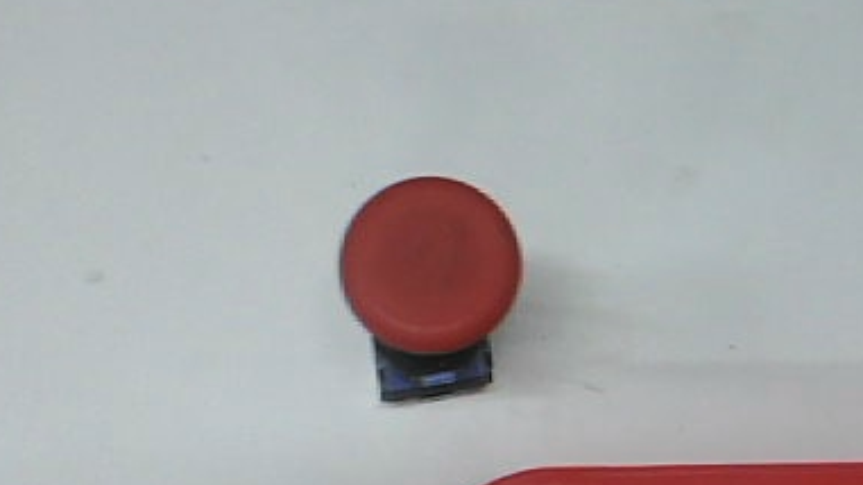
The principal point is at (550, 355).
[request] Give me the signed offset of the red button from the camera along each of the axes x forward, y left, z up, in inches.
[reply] [9.3, 1.0, 0.9]
